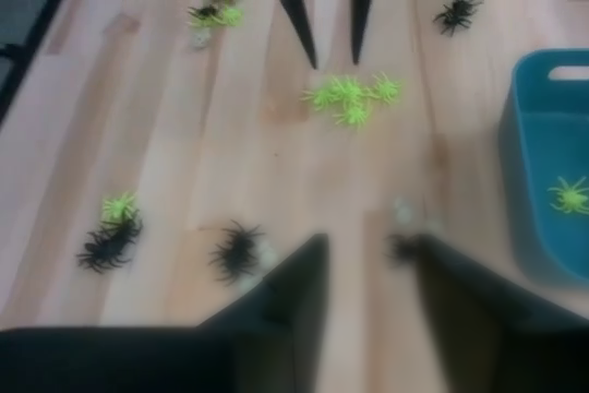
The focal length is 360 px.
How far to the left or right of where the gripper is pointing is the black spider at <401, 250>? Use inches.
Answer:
1.0 inches right.
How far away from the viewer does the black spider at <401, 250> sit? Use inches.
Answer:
9.5 inches.
